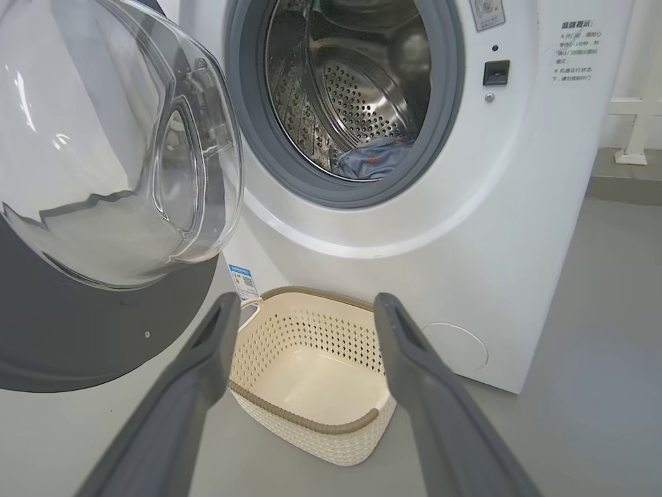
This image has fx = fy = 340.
Compute the depth of pixel (x=448, y=312) in camera coordinates. (Unit: centimetres) No need to be exact.
47

How far from the camera would you say the white rail near (x=648, y=111) is, in centimetres? No need to be exact.
81

Farther one, pixel (x=271, y=274) or pixel (x=605, y=197)?
pixel (x=605, y=197)

Find the distance between pixel (x=331, y=314) and the camera. (Unit: centimetres) No need to be exact.
56

Compute the depth of pixel (x=307, y=393) in camera coordinates. (Unit: centimetres) No need to be exact.
56

Would you say pixel (x=67, y=421) lies more than 100 centimetres from where the camera is?
No

